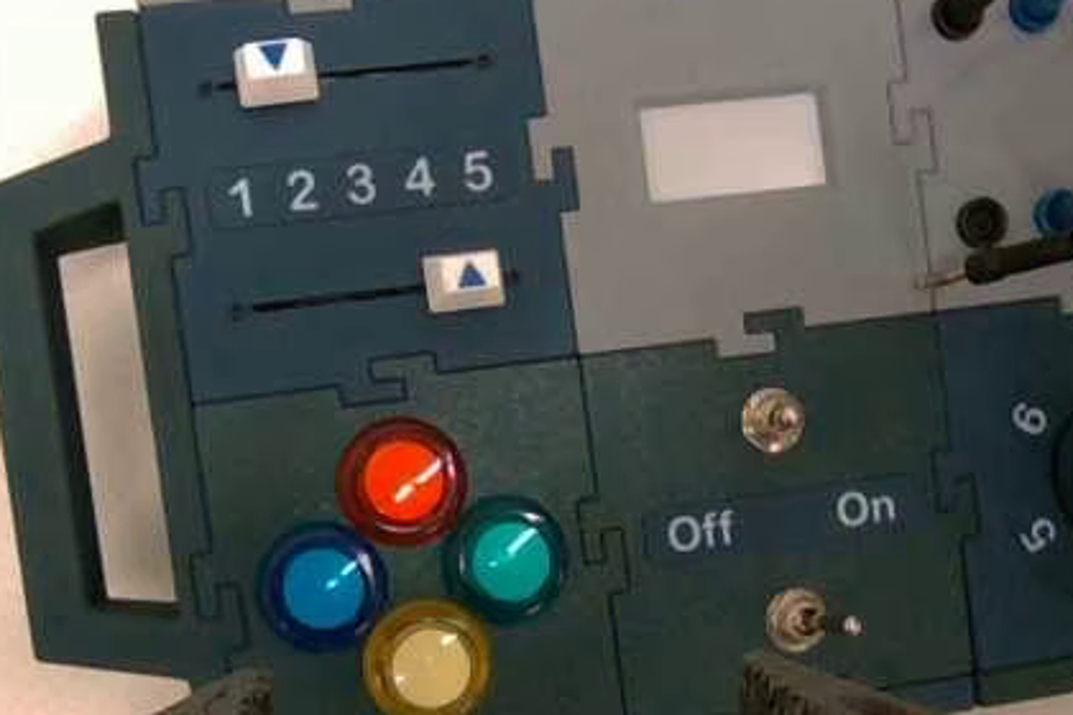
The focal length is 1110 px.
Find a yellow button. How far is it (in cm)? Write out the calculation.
Location: (430, 665)
Edge pixels: (364, 663), (491, 663)
Size in pixels = 491 - 364 = 127 px
Actual size ~ 3.1 cm
Distance = focal length * actual size / size in pixels = 1110 * 3.1 / 127 = 27.1 cm
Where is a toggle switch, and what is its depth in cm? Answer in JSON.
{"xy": [800, 624], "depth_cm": 29.4}
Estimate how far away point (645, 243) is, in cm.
28.6
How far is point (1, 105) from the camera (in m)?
0.338
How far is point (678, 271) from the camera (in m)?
0.287
